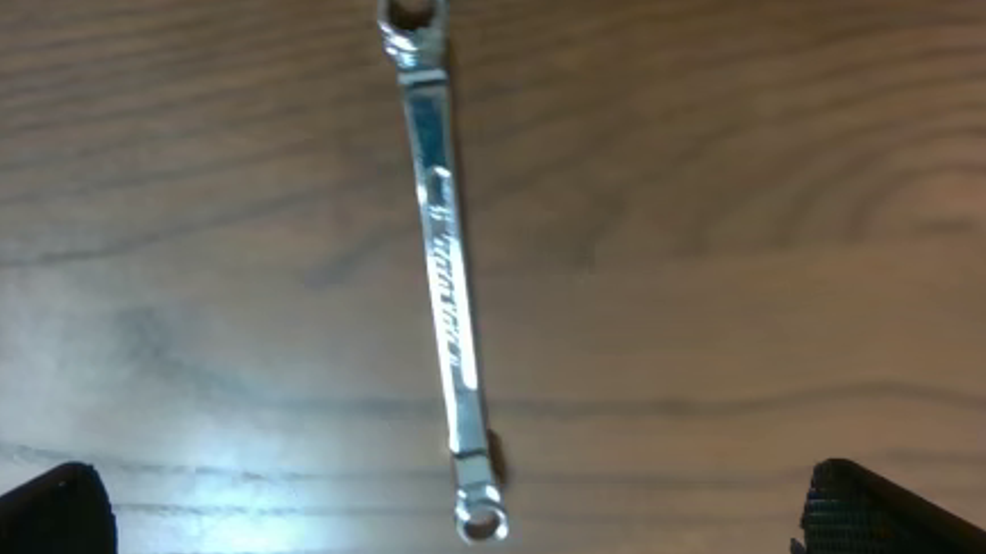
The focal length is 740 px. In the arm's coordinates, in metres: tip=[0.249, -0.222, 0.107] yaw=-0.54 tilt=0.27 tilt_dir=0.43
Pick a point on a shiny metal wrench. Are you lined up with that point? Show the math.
Shiny metal wrench: pixel (412, 42)
Spot straight below the gripper: (380, 289)
Offset right in the image ≈ 0.008 m
Offset up in the image ≈ 0.068 m
Image right, in the arm's axes = (cos(yaw), sin(yaw)) = (cos(-0.54), sin(-0.54)) = (0.858, -0.514)
Image up, in the arm's axes = (-sin(yaw), cos(yaw)) = (0.514, 0.858)
Move = offset right × image right + offset up × image up = 0.008 × (0.858, -0.514) + 0.068 × (0.514, 0.858) = (0.042, 0.054) m
Target = tip + move = (0.249, -0.222) + (0.042, 0.054) = (0.291, -0.168) m
Distance to move = √(0.042² + 0.054²) = 0.068 m
Lined up (within 0.02 m)? 0.068 ≥ 0.02, so no
